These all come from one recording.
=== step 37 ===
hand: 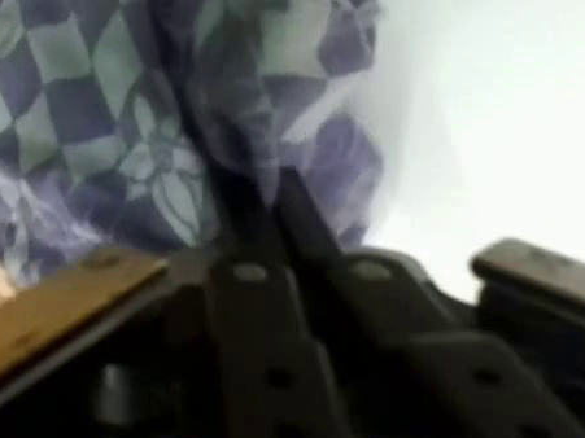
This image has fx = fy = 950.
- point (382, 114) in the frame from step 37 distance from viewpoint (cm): 25.8
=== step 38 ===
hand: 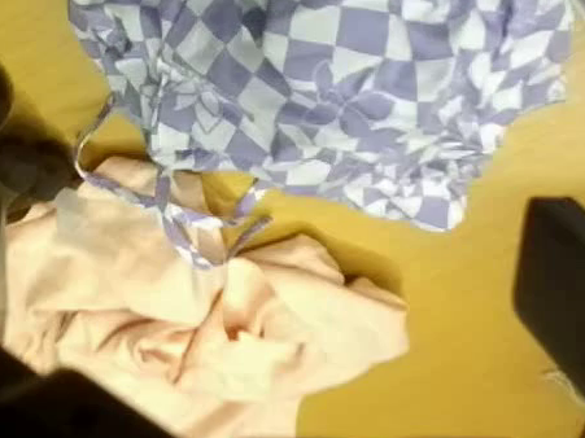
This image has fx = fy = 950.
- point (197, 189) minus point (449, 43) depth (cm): 13.9
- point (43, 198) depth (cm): 48.5
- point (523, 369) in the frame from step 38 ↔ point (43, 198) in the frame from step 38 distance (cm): 31.5
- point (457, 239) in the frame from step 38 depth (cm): 55.5
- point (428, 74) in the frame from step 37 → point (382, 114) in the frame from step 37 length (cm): 1.6
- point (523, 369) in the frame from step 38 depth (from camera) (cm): 62.6
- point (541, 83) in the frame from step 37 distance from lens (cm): 25.8
